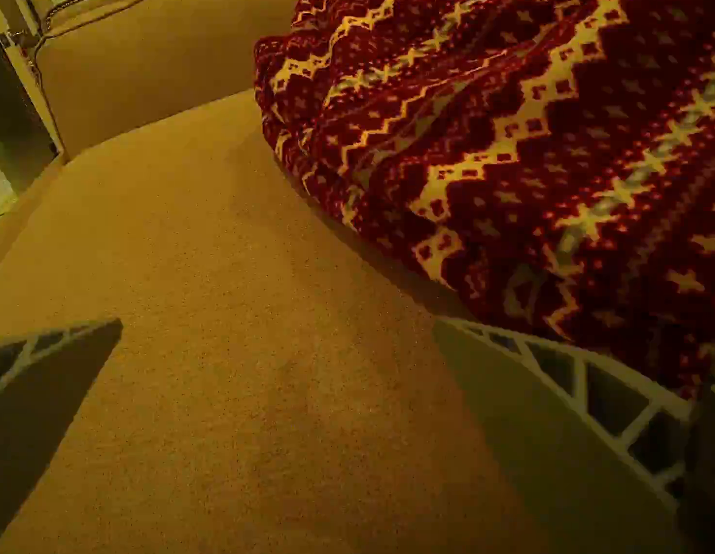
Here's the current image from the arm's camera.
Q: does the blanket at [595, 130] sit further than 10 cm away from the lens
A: Yes.
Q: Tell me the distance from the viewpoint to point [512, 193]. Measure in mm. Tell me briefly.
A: The camera sees point [512, 193] at a depth of 228 mm.
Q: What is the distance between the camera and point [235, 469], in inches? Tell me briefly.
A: Relative to the camera, point [235, 469] sits at a depth of 9.5 in.
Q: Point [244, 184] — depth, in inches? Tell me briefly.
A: Point [244, 184] sits 17.0 in from the camera.
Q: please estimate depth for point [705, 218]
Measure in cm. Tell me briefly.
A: The range from the camera to point [705, 218] is 17.7 cm.
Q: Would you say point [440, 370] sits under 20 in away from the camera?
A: Yes.
